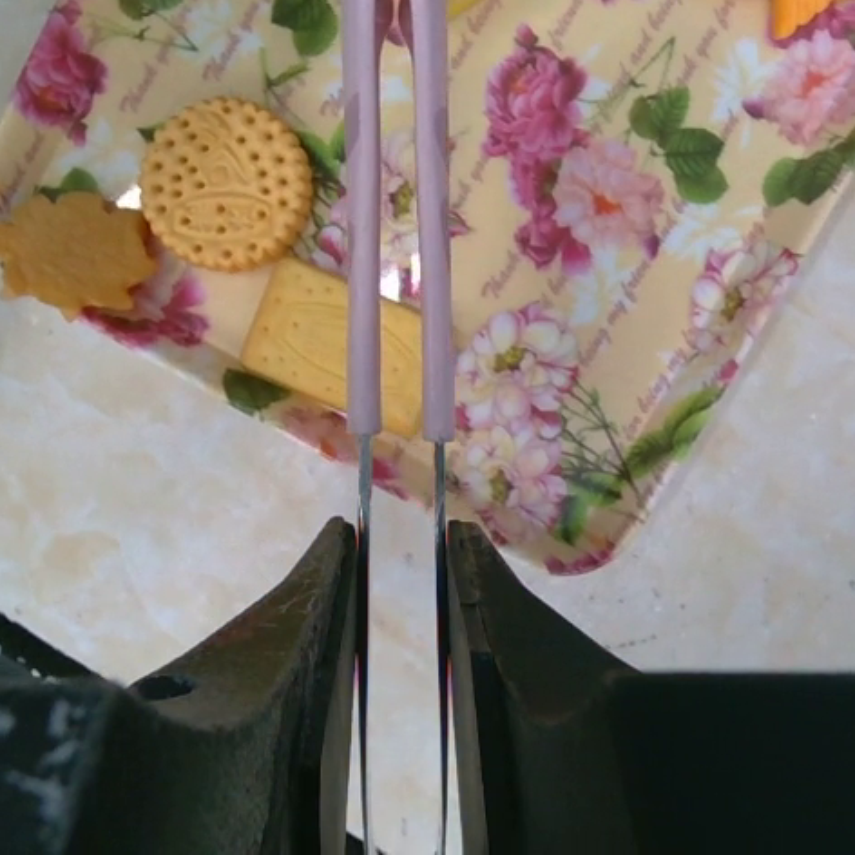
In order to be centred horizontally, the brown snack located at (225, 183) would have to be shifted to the right.
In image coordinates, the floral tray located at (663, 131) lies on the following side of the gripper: right.
